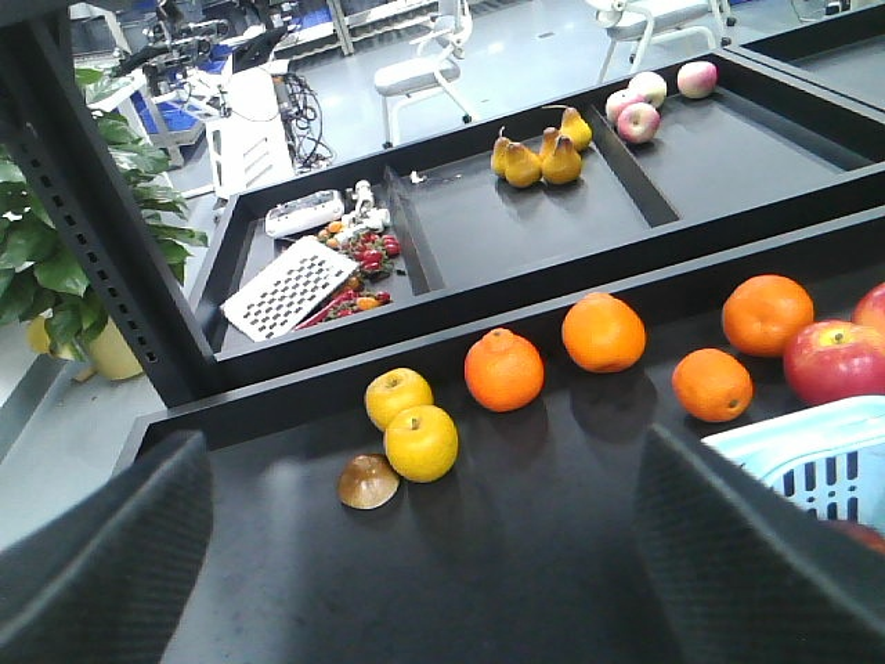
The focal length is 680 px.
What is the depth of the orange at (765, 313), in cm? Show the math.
True size: about 9.1 cm
Endpoints: (736, 346), (794, 282)
Size in the image = sqrt((794 - 736)^2 + (346 - 282)^2) = 86 px
Distance from the camera = focal length * true size / size in the image = 680 * 9.1 / 86 = 72.0 cm
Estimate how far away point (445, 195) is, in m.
1.406
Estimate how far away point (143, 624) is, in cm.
9.5
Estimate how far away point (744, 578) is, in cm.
8.8
